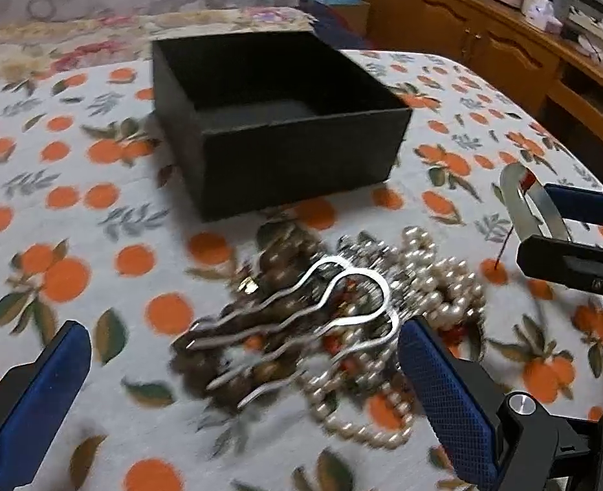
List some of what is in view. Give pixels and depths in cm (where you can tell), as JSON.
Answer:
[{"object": "pearl necklace", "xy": [433, 284]}, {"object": "wooden dresser", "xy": [505, 43], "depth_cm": 121.0}, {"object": "floral blanket", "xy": [116, 43], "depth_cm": 98.4}, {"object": "wavy silver hairpin", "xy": [310, 322], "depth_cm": 16.3}]

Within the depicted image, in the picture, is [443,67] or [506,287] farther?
[443,67]

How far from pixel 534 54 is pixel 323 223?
4.530 ft

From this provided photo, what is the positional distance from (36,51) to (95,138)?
3.439 feet

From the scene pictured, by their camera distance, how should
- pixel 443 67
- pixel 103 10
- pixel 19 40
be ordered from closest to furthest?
pixel 443 67 < pixel 19 40 < pixel 103 10

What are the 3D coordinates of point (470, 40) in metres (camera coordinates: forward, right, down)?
(1.343, 0.705, -0.790)

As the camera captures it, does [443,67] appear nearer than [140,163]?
No

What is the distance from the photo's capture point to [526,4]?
125.7 cm

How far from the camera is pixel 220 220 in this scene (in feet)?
0.695

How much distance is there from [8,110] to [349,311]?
0.301 m

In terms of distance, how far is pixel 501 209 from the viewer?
0.270 meters

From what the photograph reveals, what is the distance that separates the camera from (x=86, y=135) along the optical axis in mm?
240

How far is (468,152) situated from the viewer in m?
0.315

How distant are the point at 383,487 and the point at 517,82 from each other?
1.499m

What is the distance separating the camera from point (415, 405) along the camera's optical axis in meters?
0.161

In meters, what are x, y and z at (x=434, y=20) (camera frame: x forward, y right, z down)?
(1.452, 0.607, -0.940)

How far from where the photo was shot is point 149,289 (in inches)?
6.88

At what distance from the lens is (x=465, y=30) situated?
52.78 inches
